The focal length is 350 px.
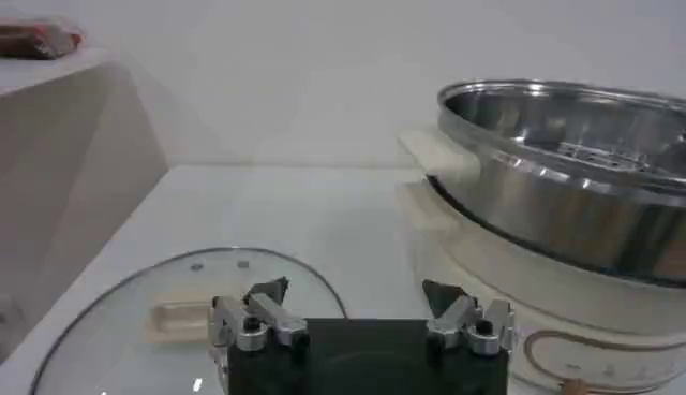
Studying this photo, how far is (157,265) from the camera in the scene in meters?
0.46

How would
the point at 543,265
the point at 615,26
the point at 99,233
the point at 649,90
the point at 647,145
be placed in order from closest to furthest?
the point at 543,265 < the point at 647,145 < the point at 615,26 < the point at 649,90 < the point at 99,233

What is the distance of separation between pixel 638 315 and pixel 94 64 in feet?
2.41

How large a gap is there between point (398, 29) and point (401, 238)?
35.1cm

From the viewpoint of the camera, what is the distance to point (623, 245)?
0.23m

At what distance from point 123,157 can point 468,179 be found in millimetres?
701

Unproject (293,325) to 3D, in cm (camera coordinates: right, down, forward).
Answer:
(-1.7, 4.4, 12.3)

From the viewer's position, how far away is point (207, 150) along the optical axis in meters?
0.71

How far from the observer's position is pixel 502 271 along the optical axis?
290 millimetres

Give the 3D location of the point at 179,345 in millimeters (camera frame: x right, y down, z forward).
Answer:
(-163, 149, 356)

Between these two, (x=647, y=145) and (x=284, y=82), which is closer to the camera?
(x=647, y=145)

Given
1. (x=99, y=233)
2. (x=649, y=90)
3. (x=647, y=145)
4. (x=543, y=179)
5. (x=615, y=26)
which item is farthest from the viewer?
(x=99, y=233)

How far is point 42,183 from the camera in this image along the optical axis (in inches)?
29.33

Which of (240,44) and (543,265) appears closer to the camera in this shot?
(543,265)

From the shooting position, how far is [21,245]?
2.700 ft

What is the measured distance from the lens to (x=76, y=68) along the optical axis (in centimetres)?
50.8

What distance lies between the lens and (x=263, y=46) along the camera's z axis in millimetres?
607

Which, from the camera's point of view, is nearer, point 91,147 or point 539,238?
point 539,238

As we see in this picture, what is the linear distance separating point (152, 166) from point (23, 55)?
0.927ft

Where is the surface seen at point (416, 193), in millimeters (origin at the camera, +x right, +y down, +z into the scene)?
(77, -4, 359)

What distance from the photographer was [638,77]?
641 mm

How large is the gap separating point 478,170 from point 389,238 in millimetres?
265

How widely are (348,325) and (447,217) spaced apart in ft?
0.68
